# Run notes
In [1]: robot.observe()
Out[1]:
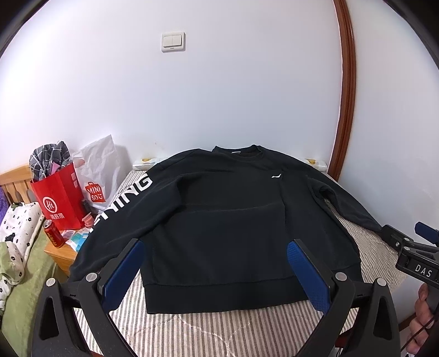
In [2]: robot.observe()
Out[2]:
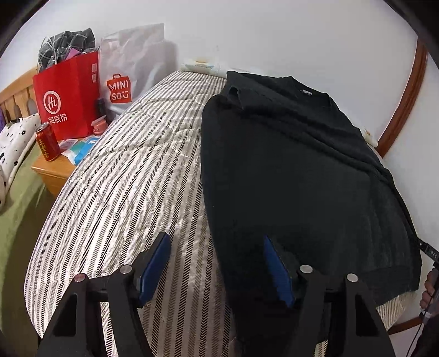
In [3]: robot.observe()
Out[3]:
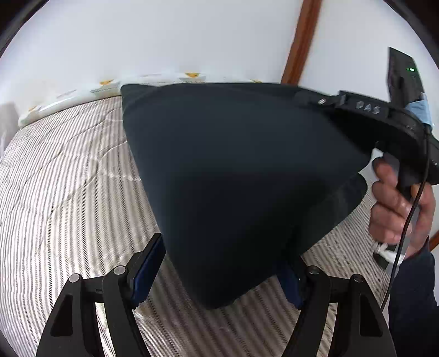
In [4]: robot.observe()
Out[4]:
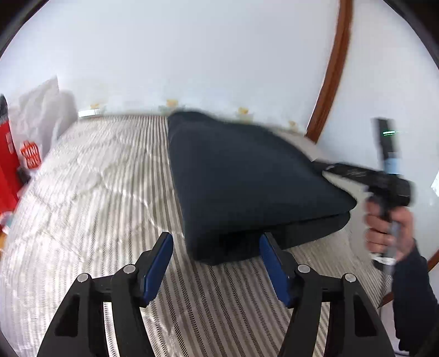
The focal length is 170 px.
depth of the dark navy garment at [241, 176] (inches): 7
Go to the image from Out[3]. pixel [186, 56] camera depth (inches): 15
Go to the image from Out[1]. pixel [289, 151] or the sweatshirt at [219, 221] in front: sweatshirt at [219, 221]
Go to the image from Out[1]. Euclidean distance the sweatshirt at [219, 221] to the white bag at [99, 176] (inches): 20
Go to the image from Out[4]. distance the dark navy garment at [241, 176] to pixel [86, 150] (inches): 13
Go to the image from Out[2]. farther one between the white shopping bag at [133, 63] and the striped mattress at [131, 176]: white shopping bag
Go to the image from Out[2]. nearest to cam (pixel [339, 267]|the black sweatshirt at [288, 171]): pixel [339, 267]
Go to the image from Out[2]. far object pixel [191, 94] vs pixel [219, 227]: pixel [191, 94]
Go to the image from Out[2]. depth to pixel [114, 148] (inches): 7
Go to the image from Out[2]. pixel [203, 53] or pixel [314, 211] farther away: pixel [203, 53]
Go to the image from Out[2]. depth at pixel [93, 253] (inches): 4
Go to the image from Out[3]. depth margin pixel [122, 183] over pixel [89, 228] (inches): 2
